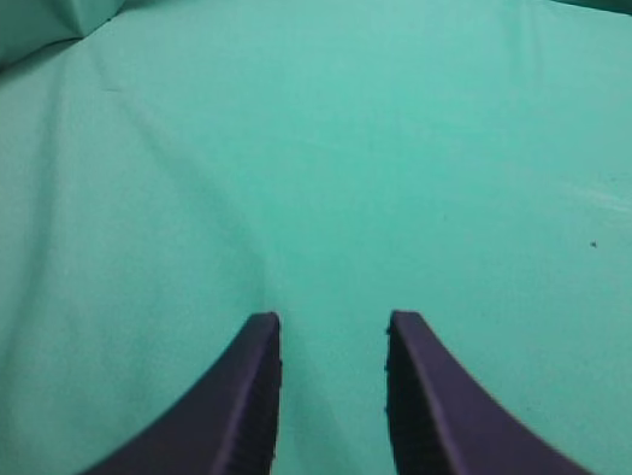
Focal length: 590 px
Prompt: Which one is more distant from the lens: the spot at pixel 610,68 or the spot at pixel 614,430?
(A) the spot at pixel 614,430
(B) the spot at pixel 610,68
Response: (B) the spot at pixel 610,68

Prompt: Find the depth of the spot at pixel 466,297.
(A) 30 centimeters
(B) 17 centimeters
(C) 9 centimeters
Response: (A) 30 centimeters

Prompt: Tell which is farther away: the spot at pixel 548,56 or the spot at pixel 501,181.
(A) the spot at pixel 501,181
(B) the spot at pixel 548,56
Response: (B) the spot at pixel 548,56

Prompt: How far is the spot at pixel 610,68 located from the spot at pixel 175,66?
(A) 20 centimeters
(B) 36 centimeters
(C) 64 centimeters
(D) 11 centimeters
Response: (B) 36 centimeters

